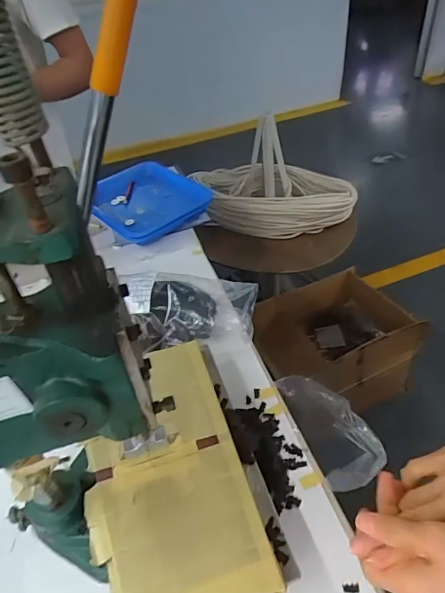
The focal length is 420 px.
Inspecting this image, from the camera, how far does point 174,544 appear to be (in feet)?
1.325

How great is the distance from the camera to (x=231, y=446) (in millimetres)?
470

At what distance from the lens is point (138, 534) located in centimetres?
41.4

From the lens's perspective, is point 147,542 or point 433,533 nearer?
point 433,533

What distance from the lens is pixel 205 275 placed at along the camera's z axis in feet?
2.928

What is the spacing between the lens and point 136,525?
1.380ft

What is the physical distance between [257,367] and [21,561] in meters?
0.373

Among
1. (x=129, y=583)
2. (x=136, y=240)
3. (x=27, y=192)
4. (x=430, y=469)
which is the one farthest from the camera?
(x=136, y=240)

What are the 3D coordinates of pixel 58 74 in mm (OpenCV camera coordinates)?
(-446, -603, 1138)

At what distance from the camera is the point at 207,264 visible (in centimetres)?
87.7

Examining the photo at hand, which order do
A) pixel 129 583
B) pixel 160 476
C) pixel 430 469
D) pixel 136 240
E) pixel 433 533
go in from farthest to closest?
pixel 136 240, pixel 160 476, pixel 129 583, pixel 430 469, pixel 433 533

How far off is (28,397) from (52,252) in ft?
0.450

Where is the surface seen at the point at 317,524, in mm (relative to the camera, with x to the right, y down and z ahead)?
(106, 255, 468)

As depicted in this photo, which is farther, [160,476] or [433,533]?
[160,476]

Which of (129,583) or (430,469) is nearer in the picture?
(430,469)

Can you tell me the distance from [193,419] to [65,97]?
43.18 inches

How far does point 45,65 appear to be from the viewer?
1.109m

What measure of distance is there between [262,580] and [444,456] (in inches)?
7.78

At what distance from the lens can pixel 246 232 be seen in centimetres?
150.7

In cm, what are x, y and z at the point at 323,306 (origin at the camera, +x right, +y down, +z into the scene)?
(36.7, 3.8, 152.8)

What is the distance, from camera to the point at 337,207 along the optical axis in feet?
4.710

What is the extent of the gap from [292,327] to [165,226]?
743 mm

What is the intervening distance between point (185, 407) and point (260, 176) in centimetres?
128.6
